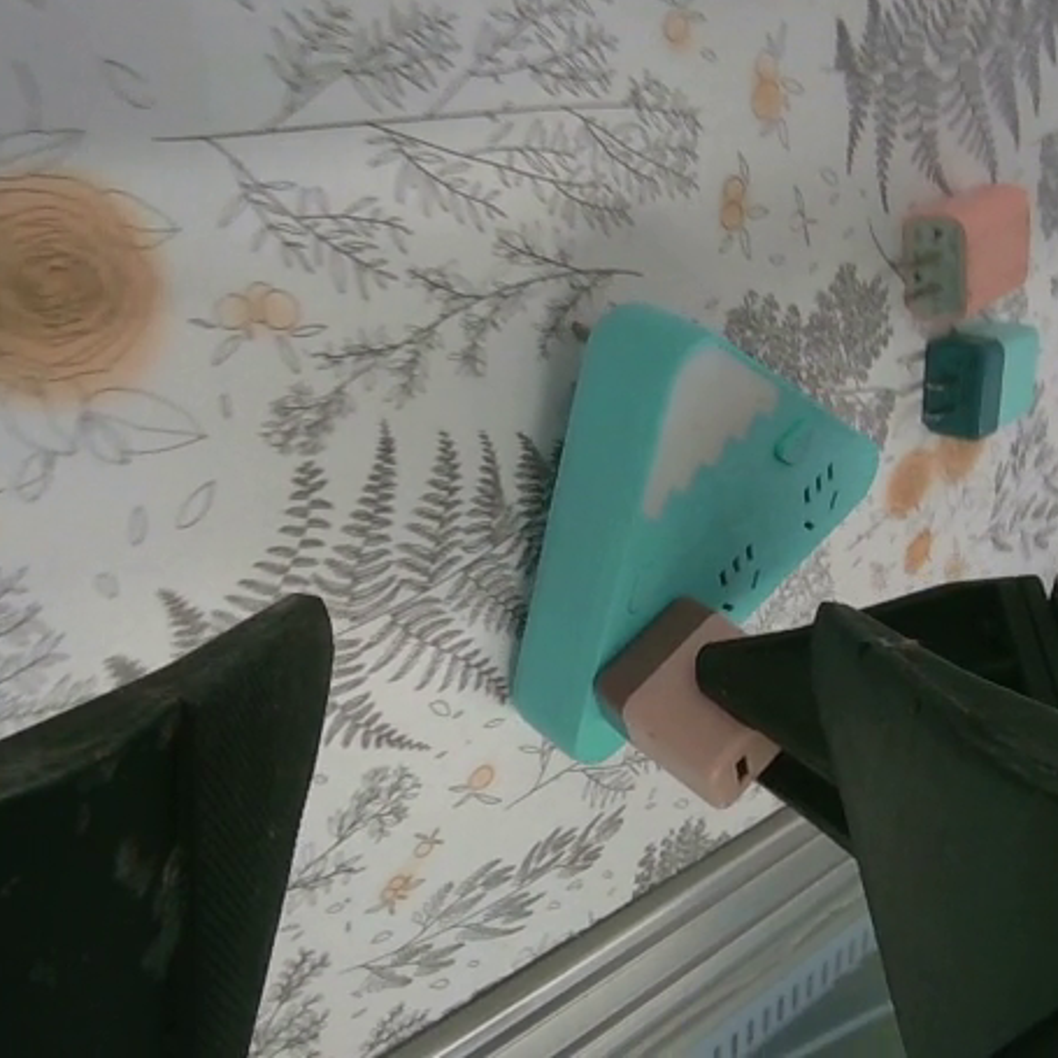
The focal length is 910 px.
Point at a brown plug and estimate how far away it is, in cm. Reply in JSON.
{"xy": [687, 733], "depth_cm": 23.8}
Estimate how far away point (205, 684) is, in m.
0.103
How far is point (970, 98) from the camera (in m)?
0.349
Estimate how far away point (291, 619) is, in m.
0.130
